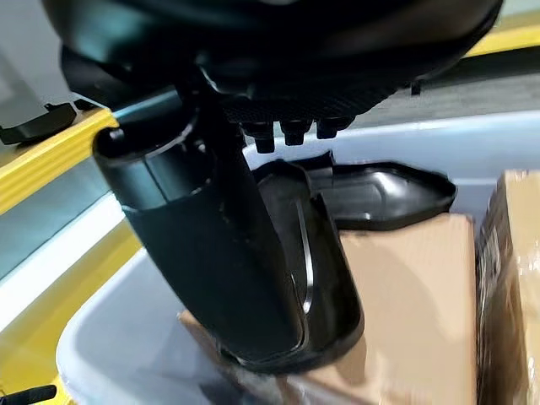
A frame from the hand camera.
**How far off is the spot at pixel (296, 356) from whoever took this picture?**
12.6 centimeters.

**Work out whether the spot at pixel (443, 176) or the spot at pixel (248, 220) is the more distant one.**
The spot at pixel (443, 176).

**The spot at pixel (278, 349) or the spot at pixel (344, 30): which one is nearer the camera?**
The spot at pixel (344, 30).

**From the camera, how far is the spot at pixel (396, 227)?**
22.8 centimeters.

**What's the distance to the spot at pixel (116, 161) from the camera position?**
5.2 centimeters.

